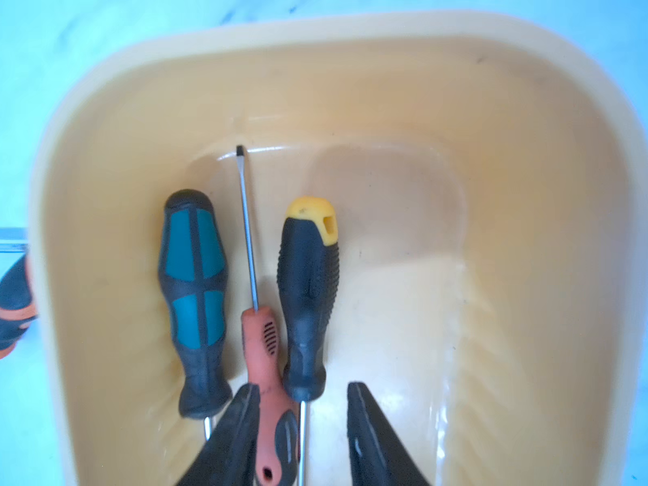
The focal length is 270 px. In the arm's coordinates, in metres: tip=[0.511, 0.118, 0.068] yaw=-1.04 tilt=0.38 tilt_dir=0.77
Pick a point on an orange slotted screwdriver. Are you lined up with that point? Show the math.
Orange slotted screwdriver: at (265, 357)
Where the gripper would land: (310, 362)
Offset right in the image ≈ -0.021 m
Offset up in the image ≈ -0.003 m
Image right, in the arm's axes = (cos(yaw), sin(yaw)) = (cos(-1.04), sin(-1.04)) = (0.506, -0.862)
Image up, in the arm's axes = (-sin(yaw), cos(yaw)) = (0.862, 0.506)
Move = offset right * image right + offset up * image up = -0.021 * (0.506, -0.862) + (-0.003) * (0.862, 0.506) = (-0.013, 0.017) m
New position = tip + move = (0.511, 0.118) + (-0.013, 0.017) = (0.498, 0.135) m
Distance to move = sqrt((-0.013)^2 + 0.017^2) = 0.021 m
Lined up (within 0.02 m)? 0.021 >= 0.02, so no
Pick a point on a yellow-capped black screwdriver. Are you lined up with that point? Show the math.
Yellow-capped black screwdriver: at (306, 294)
Where the gripper would land: (310, 362)
Offset right in the image ≈ -0.001 m
Offset up in the image ≈ 0.030 m
Image right, in the arm's axes = (cos(yaw), sin(yaw)) = (cos(-1.04), sin(-1.04)) = (0.506, -0.862)
Image up, in the arm's axes = (-sin(yaw), cos(yaw)) = (0.862, 0.506)
Move = offset right * image right + offset up * image up = -0.001 * (0.506, -0.862) + 0.030 * (0.862, 0.506) = (0.025, 0.016) m
New position = tip + move = (0.511, 0.118) + (0.025, 0.016) = (0.536, 0.134) m
Distance to move = sqrt(0.025^2 + 0.016^2) = 0.030 m
Lined up (within 0.02 m)? 0.030 >= 0.02, so no
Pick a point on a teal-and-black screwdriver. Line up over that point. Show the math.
Teal-and-black screwdriver: at (194, 294)
Where the gripper would land: (310, 362)
Offset right in the image ≈ -0.050 m
Offset up in the image ≈ 0.027 m
Image right, in the arm's axes = (cos(yaw), sin(yaw)) = (cos(-1.04), sin(-1.04)) = (0.506, -0.862)
Image up, in the arm's axes = (-sin(yaw), cos(yaw)) = (0.862, 0.506)
Move = offset right * image right + offset up * image up = -0.050 * (0.506, -0.862) + 0.027 * (0.862, 0.506) = (-0.002, 0.057) m
New position = tip + move = (0.511, 0.118) + (-0.002, 0.057) = (0.509, 0.175) m
Distance to move = sqrt((-0.002)^2 + 0.057^2) = 0.057 m
Lined up before moving (within 0.02 m)? 0.057 >= 0.02, so no
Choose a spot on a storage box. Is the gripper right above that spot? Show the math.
Storage box: at (50, 210)
Where the gripper would land: (310, 362)
Offset right in the image ≈ -0.078 m
Offset up in the image ≈ 0.060 m
Image right, in the arm's axes = (cos(yaw), sin(yaw)) = (cos(-1.04), sin(-1.04)) = (0.506, -0.862)
Image up, in the arm's axes = (-sin(yaw), cos(yaw)) = (0.862, 0.506)
Move = offset right * image right + offset up * image up = -0.078 * (0.506, -0.862) + 0.060 * (0.862, 0.506) = (0.012, 0.098) m
New position = tip + move = (0.511, 0.118) + (0.012, 0.098) = (0.523, 0.216) m
Distance to move = sqrt(0.012^2 + 0.098^2) = 0.099 m
Lined up (within 0.02 m)? 0.099 >= 0.02, so no
